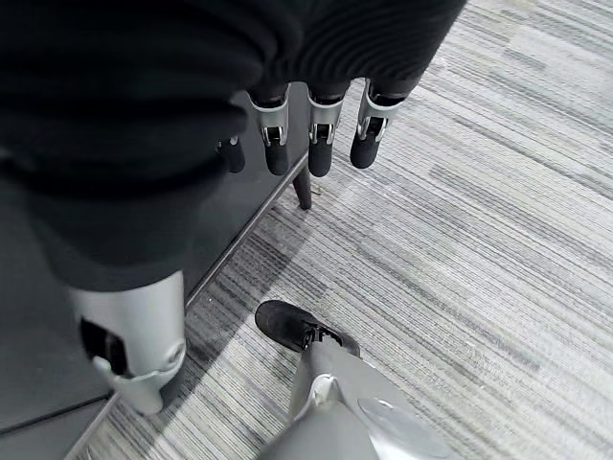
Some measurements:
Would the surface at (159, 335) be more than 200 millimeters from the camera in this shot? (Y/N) N
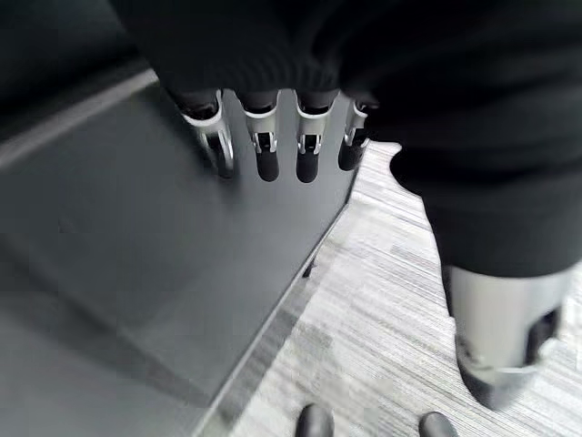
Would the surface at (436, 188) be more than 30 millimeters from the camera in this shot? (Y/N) Y
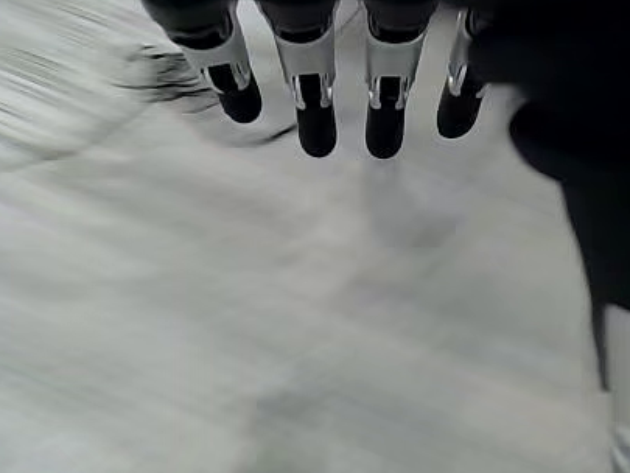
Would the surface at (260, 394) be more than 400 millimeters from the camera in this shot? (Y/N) N
